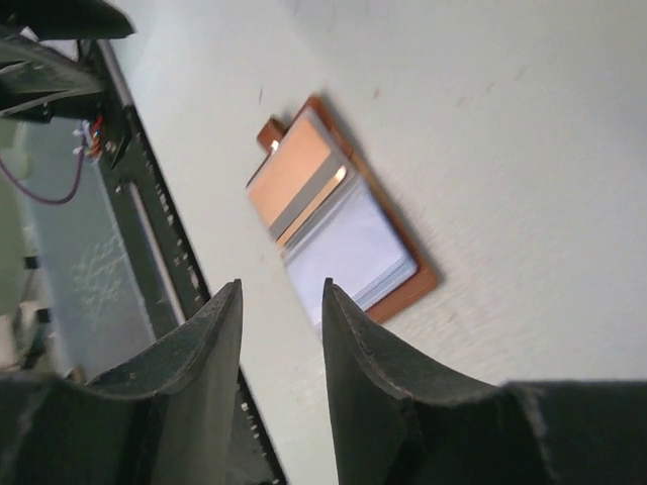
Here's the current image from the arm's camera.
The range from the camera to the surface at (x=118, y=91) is 52.4 centimeters.
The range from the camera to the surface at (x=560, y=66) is 21.0 centimeters.
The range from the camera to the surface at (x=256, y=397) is 38.2 centimeters.
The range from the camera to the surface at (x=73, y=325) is 70.6 centimeters.
